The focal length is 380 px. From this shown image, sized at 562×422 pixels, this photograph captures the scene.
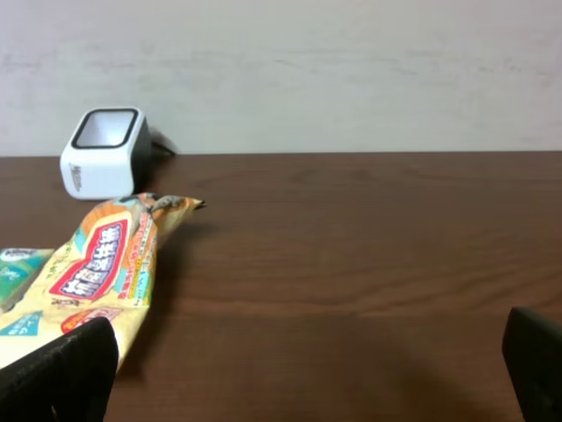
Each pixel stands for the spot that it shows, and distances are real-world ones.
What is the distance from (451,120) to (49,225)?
56.5cm

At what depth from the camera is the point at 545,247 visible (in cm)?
38.1

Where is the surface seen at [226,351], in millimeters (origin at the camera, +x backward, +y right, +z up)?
(-291, -41, -106)

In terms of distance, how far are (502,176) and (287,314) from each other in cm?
39.4

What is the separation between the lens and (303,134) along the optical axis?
1.945ft

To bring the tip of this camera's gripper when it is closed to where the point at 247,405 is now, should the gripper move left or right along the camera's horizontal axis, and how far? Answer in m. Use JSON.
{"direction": "left", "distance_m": 0.027}

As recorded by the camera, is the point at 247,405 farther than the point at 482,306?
No

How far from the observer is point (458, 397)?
0.815ft

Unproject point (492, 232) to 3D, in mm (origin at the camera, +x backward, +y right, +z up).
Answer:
(-406, 234, -24)

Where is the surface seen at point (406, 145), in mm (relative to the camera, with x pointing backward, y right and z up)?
(-596, 202, 104)

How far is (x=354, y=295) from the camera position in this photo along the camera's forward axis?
33.4 cm

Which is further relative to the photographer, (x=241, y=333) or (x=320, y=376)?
(x=241, y=333)

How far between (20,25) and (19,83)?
83mm

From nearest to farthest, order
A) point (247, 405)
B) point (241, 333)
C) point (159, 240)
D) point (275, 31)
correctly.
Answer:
point (247, 405), point (241, 333), point (159, 240), point (275, 31)

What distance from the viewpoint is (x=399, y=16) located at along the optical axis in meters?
0.50

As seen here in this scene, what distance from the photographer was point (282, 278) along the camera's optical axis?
14.11 inches

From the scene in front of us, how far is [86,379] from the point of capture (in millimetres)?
83

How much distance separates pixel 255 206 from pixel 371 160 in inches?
8.52

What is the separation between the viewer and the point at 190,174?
0.56 meters

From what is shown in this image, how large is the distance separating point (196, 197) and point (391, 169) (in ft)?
0.92

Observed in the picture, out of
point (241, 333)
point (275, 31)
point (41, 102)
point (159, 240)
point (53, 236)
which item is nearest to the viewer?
point (241, 333)

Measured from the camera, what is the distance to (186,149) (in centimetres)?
61.5

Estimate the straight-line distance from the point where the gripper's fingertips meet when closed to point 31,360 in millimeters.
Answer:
56

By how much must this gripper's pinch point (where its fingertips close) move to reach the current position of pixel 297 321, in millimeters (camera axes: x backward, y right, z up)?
(-217, 9, -56)

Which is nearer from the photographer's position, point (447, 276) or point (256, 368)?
point (256, 368)

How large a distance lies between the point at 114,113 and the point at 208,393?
41.1 centimetres

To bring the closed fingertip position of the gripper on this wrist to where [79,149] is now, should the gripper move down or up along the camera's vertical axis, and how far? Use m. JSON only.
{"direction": "up", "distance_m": 0.110}
